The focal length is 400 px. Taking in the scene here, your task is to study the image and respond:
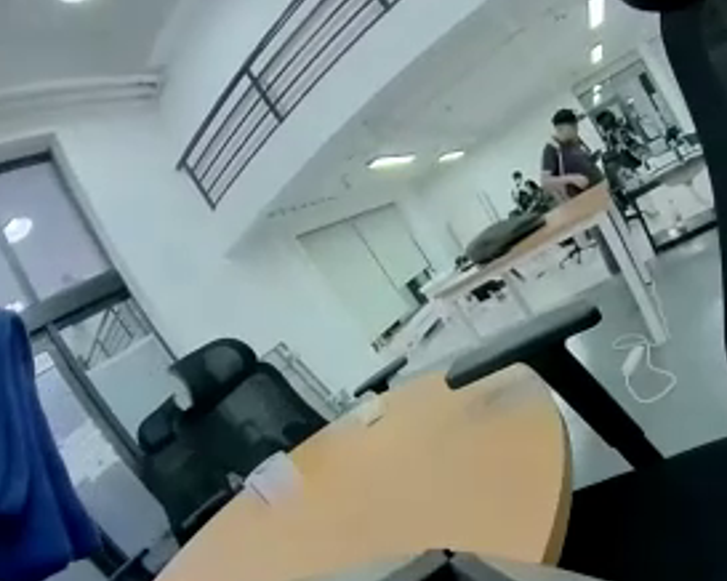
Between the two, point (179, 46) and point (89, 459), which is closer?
point (89, 459)

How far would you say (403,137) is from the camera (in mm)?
5291

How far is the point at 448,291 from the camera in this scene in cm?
212.4

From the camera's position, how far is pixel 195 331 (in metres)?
4.38

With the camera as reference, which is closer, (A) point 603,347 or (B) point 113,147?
(A) point 603,347

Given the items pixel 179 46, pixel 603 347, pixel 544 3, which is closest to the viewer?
pixel 603 347

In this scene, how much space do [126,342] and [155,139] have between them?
2.67 metres

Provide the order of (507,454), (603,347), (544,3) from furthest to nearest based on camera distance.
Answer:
(544,3) → (603,347) → (507,454)

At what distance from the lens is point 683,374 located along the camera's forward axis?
1.29 m

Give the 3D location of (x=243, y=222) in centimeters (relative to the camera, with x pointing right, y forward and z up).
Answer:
(-140.4, 481.2, 80.2)

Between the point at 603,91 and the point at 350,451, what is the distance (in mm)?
7413

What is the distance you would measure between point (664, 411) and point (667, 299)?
1.05m

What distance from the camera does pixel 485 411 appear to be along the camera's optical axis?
1.834ft

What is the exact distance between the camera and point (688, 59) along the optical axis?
1.013 ft

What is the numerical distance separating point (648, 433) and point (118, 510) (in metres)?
4.17

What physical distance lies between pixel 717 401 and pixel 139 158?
590.8 cm

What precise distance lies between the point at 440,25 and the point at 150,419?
11.068 ft

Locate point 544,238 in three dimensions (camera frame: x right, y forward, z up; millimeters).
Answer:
(847, 1790, 268)

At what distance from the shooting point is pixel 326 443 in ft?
3.22

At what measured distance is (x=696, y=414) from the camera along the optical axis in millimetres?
1062

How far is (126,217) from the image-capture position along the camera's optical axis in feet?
14.52

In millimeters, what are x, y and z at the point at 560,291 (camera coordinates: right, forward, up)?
(2098, 3986, 31)

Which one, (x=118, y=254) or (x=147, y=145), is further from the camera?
(x=147, y=145)
